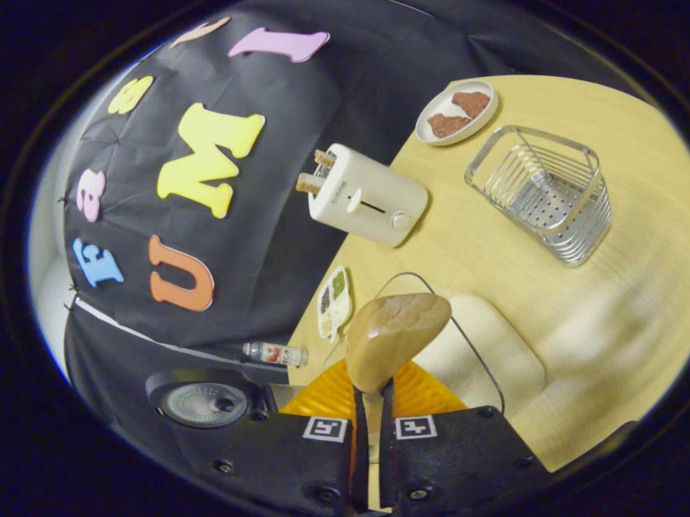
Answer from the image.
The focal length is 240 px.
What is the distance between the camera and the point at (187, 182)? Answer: The point at (187, 182) sits about 58.5 centimetres away.
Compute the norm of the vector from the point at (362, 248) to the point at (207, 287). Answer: 63.4 centimetres or so.
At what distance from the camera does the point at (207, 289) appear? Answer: About 77.0 centimetres from the camera.
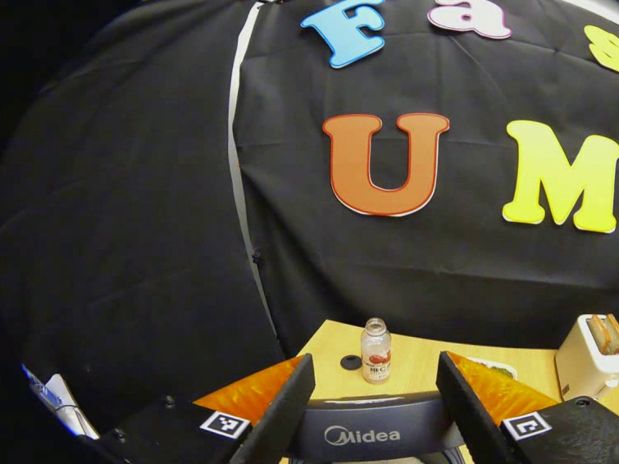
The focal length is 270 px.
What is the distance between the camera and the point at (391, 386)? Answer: The point at (391, 386) sits about 43.6 centimetres away.
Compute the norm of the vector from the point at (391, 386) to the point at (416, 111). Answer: 71.7 centimetres or so.
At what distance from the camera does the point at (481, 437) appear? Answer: About 4.9 centimetres from the camera.
